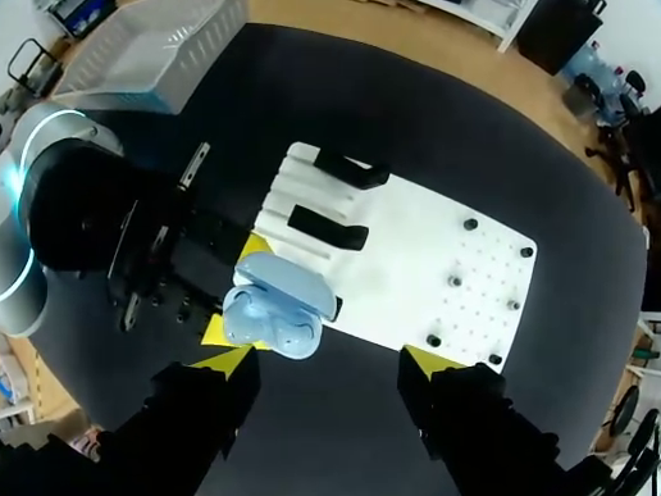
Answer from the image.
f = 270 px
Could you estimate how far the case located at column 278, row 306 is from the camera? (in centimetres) Approx. 12.5 cm
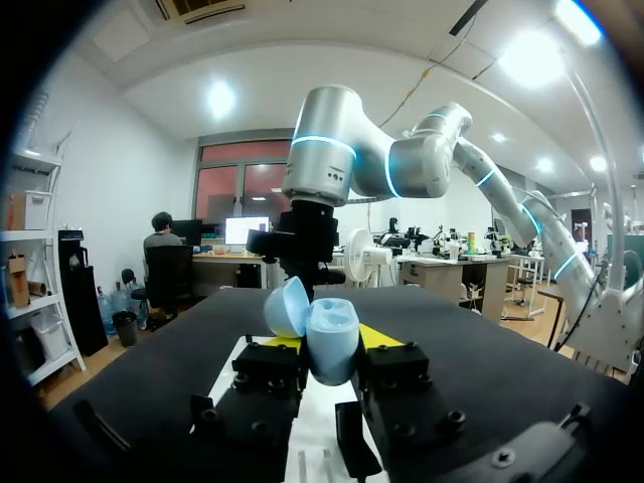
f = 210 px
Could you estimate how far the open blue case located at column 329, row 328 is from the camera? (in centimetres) Approx. 9.0 cm
